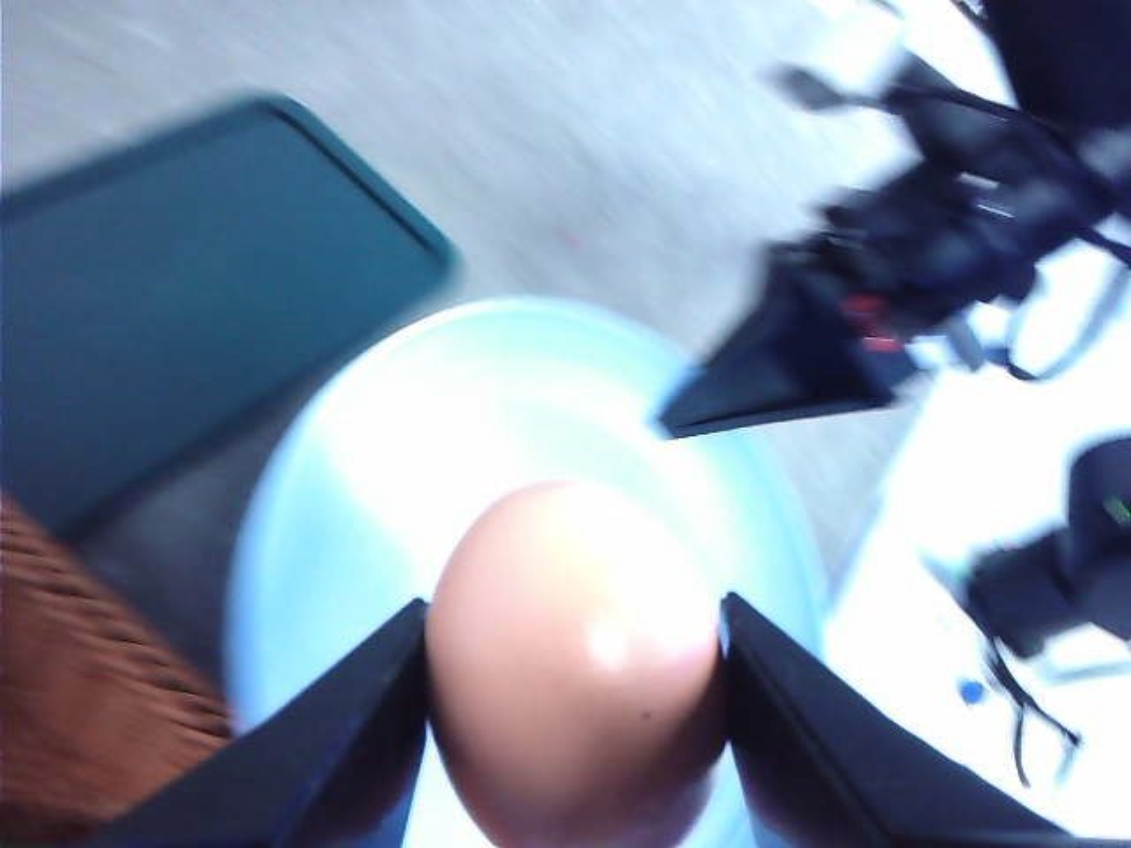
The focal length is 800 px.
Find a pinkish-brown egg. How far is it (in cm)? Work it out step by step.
Location: (571, 635)
Opposite edges: (429, 672), (720, 659)
Span in the image = √((720 − 429)² + (672 − 659)²) = 291 px
Actual span ≈ 3.9 cm
Depth = focal length × actual span ÷ span in the image = 800 × 3.9 ÷ 291 = 10.7 cm
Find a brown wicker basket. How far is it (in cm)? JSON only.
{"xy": [108, 716], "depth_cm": 25.7}
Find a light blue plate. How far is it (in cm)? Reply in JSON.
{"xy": [497, 396], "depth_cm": 29.0}
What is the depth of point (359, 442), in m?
0.277
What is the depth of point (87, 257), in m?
0.377
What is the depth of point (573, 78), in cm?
59.2
